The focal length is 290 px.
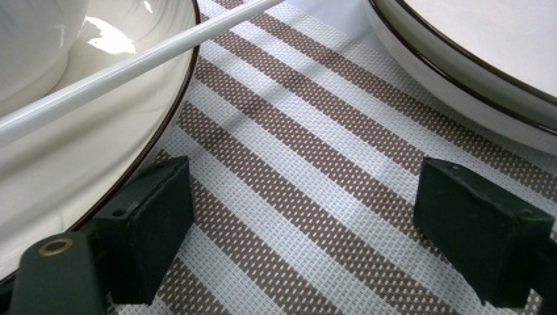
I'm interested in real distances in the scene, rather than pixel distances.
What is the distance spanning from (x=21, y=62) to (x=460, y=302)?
0.151m

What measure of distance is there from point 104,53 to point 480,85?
5.82 inches

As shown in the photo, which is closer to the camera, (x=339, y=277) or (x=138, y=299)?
(x=138, y=299)

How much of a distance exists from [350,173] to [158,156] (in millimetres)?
75

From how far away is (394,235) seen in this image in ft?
0.320

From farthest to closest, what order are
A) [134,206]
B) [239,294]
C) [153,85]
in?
[153,85]
[239,294]
[134,206]

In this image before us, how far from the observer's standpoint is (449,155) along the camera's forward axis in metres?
0.112

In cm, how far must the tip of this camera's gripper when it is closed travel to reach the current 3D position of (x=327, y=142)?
1.7

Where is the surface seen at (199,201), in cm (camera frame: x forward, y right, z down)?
(10.3, -2.9, 1.6)

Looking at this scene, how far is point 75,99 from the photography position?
0.078m

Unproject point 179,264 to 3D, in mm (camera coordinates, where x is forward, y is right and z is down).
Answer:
(93, -33, 35)

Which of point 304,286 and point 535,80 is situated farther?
point 535,80

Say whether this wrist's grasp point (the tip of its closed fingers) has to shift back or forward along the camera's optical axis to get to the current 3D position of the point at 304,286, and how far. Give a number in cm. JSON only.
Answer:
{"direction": "back", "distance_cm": 2.4}

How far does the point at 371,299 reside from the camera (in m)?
0.088

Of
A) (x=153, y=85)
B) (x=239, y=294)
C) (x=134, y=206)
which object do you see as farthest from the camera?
(x=153, y=85)

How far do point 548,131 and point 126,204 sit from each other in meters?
0.115

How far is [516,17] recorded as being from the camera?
0.472 feet

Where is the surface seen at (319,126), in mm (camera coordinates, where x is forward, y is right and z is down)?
(119, 17, -13)

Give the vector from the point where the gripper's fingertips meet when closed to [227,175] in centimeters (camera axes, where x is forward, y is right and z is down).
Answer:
(-0.5, -2.9, -0.1)

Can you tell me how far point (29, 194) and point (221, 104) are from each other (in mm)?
75

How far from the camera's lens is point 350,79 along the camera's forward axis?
13.1 cm

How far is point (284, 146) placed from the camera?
0.375 feet

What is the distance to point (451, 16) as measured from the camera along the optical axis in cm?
14.2

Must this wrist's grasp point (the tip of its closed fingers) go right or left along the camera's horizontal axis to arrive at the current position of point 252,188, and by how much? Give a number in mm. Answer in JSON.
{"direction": "left", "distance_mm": 19}

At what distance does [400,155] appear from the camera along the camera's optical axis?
0.112 meters
